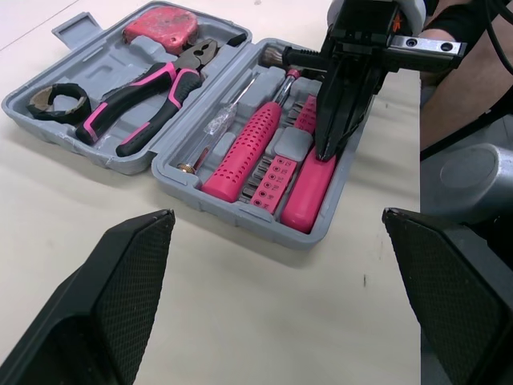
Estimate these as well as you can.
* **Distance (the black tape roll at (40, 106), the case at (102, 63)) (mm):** 67
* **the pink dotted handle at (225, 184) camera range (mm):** 191
